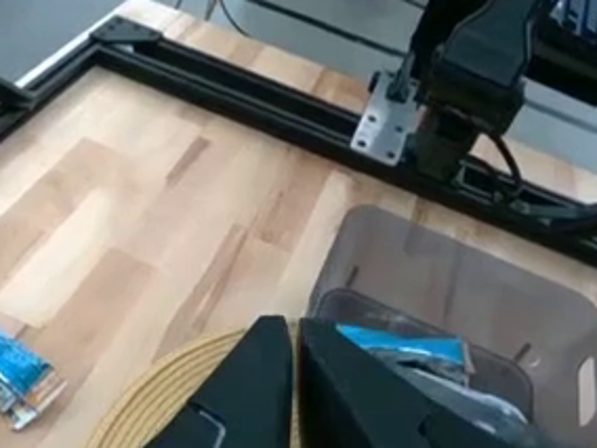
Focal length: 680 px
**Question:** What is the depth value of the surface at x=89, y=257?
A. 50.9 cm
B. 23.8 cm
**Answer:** A

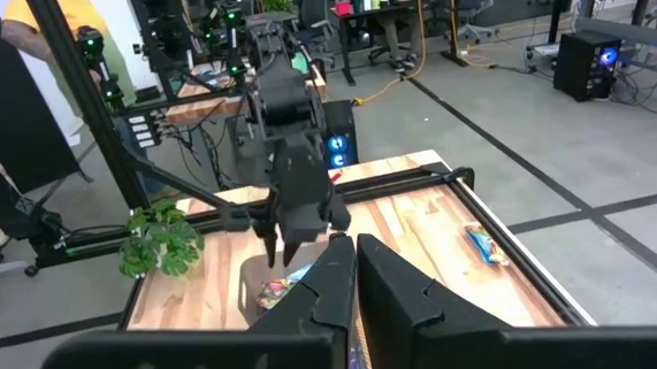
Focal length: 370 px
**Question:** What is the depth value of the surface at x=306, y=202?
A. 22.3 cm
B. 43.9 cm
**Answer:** B

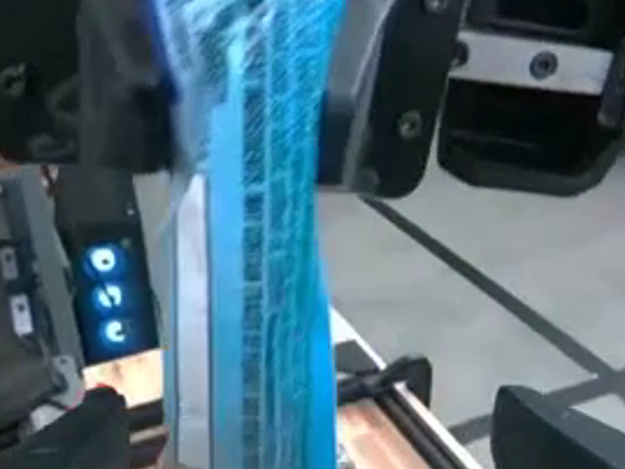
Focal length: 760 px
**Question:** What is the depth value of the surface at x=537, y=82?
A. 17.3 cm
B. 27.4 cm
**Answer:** A

